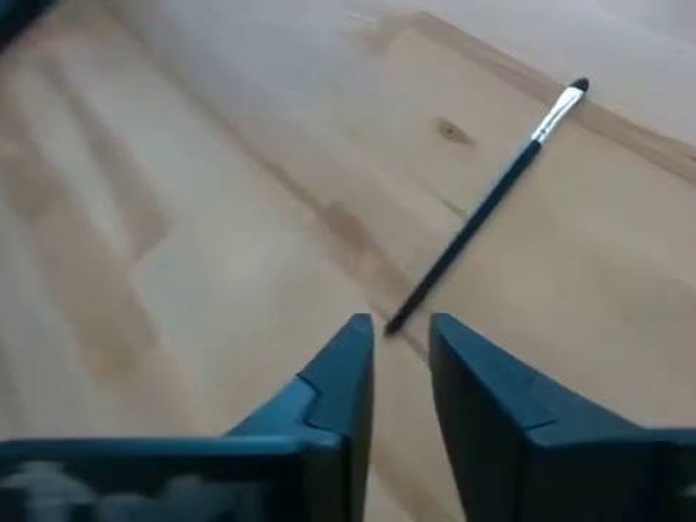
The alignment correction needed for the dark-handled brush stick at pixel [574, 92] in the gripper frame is 86 mm right and 51 mm up.
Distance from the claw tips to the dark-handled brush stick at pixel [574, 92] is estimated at 166 mm.
